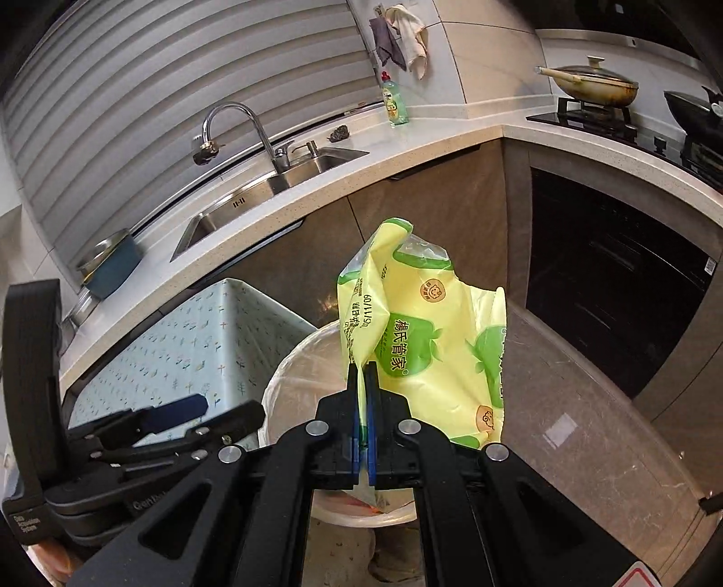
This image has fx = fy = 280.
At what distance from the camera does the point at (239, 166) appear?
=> Approximately 91.7 cm.
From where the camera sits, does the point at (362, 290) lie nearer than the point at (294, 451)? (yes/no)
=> no
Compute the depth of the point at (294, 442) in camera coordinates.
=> About 7.6 cm from the camera.
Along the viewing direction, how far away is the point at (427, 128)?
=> I'd say 71.3 cm.
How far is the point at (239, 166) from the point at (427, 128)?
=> Looks like 70.5 cm.
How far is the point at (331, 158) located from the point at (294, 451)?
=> Roughly 92.4 cm.
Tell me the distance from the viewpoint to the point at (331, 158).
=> Close to 83.0 cm.
